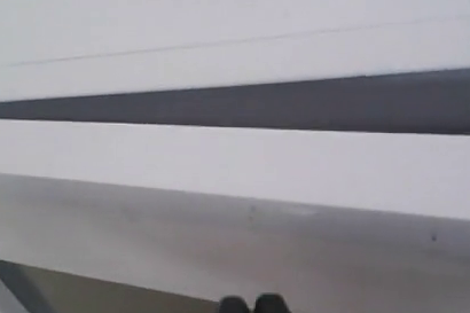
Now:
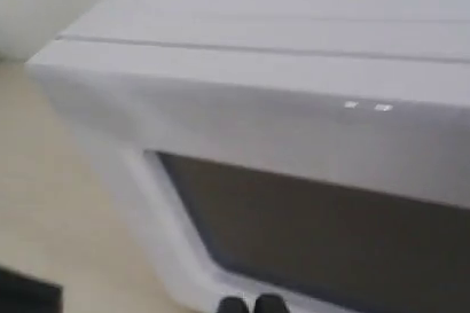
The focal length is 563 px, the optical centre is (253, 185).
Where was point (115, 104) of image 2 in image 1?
out of view
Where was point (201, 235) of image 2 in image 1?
out of view
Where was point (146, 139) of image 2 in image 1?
out of view
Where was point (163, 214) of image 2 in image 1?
out of view
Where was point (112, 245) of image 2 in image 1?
out of view
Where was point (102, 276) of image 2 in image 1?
out of view
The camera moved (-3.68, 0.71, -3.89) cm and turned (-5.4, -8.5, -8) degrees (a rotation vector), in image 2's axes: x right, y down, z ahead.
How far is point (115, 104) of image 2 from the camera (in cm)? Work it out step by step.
Match in image 1: out of view, so can't triangulate
Depth by eye ~ 28.4 cm
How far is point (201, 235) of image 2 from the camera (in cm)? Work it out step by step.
Match in image 1: out of view, so can't triangulate
Depth by eye ~ 37.6 cm
